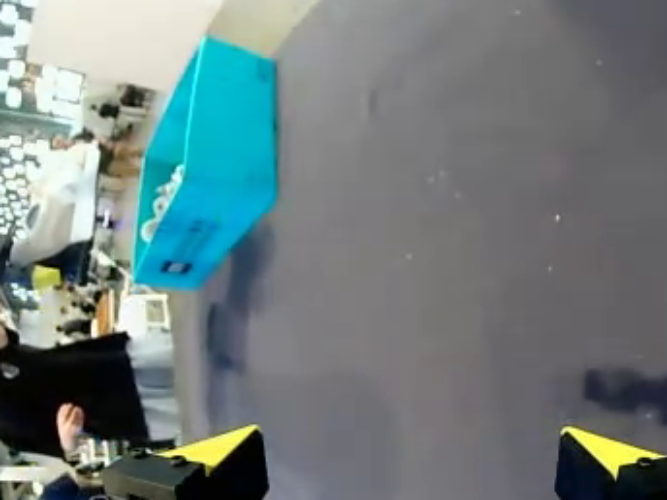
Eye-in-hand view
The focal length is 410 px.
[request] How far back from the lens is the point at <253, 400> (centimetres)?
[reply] Seen from the camera, the point at <253, 400> lies at a depth of 55.5 cm.
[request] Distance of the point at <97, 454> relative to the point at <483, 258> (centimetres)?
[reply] Taking depth into account, the point at <483, 258> and the point at <97, 454> are 604.1 cm apart.
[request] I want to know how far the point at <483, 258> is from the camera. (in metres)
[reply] The point at <483, 258> has a depth from the camera of 0.284 m.
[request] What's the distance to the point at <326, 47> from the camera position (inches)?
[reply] From the viewpoint of this photo, the point at <326, 47> is 20.9 in away.
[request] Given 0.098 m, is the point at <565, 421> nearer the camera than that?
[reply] no
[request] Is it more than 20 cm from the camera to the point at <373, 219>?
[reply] yes
